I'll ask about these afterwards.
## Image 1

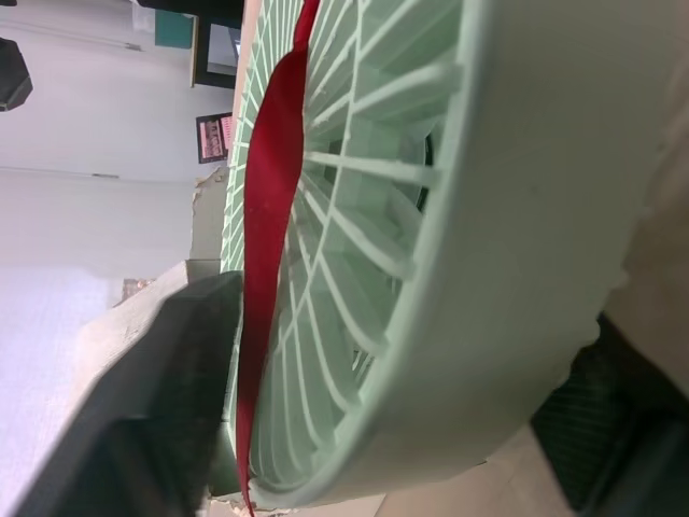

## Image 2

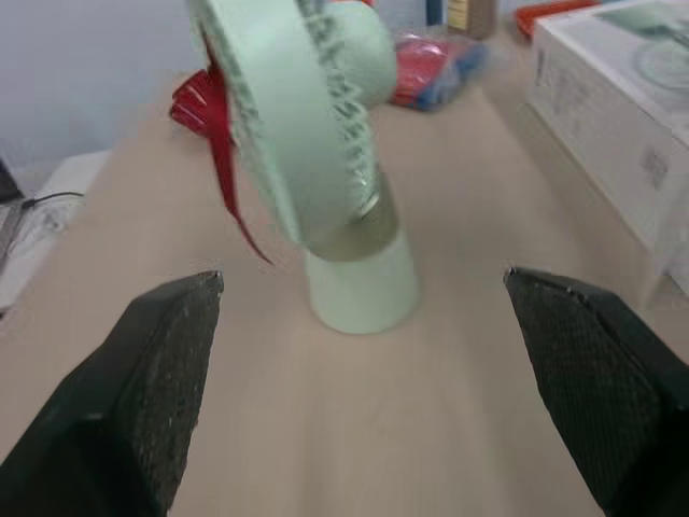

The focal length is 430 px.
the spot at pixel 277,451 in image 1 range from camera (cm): 8
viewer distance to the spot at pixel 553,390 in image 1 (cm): 6
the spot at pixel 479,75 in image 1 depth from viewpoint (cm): 5
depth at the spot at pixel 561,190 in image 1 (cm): 5
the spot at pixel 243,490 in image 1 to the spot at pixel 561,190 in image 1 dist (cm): 8
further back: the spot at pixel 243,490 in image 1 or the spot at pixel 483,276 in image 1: spot at pixel 243,490 in image 1
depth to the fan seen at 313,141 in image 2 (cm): 13
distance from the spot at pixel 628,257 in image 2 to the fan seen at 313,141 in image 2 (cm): 27
